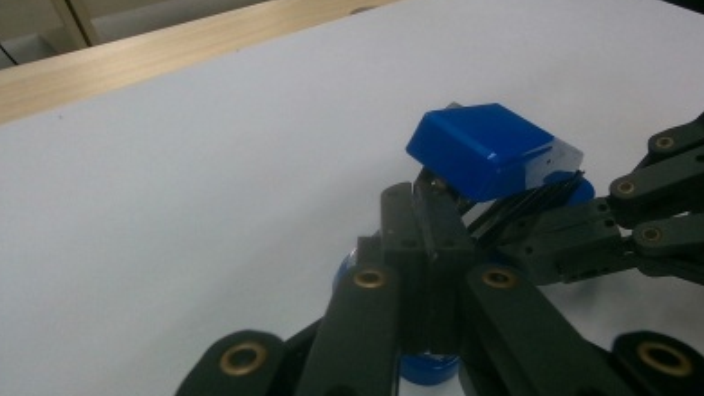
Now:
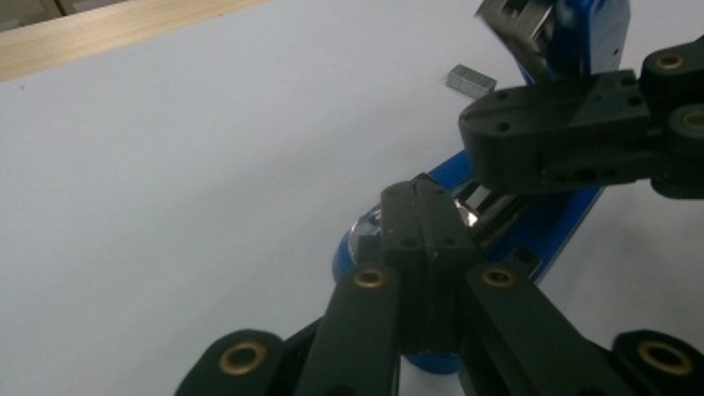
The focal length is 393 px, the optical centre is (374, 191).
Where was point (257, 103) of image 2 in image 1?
[268, 136]
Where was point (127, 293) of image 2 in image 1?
[152, 308]
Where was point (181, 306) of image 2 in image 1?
[199, 320]
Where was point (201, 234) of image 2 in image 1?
[217, 255]
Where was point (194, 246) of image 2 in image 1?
[210, 267]
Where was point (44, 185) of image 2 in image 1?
[79, 208]
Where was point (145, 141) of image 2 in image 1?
[168, 169]
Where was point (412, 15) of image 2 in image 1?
[412, 53]
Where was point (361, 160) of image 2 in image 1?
[361, 190]
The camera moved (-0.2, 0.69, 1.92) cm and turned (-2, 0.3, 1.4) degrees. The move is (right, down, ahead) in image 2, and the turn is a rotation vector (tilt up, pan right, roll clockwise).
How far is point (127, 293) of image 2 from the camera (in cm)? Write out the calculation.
In image 1: (152, 308)
Lens distortion: small
Without the rotation = (152, 308) rotated by (2, -0.3, -1.4) degrees = (154, 299)
Shift in x = 154 - 127 = 27 px
Pixels from centre = 154 - 374 = -220 px
Depth = (focal length * move right - pixels from centre * move ahead) / shift = (393 * (-0.2) - (-220) * 1.92) / 27 = (-78.6 - (-422.4)) / 27 = 343.8 / 27 = 12.7 cm
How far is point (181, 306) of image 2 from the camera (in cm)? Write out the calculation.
In image 1: (199, 320)
Lens distortion: small
Without the rotation = (199, 320) rotated by (2, -0.3, -1.4) degrees = (201, 309)
Shift in x = 201 - 181 = 20 px
Pixels from centre = 201 - 374 = -173 px
Depth = (focal length * move right - pixels from centre * move ahead) / shift = (393 * (-0.2) - (-173) * 1.92) / 20 = (-78.6 - (-332.16)) / 20 = 253.56 / 20 = 12.7 cm
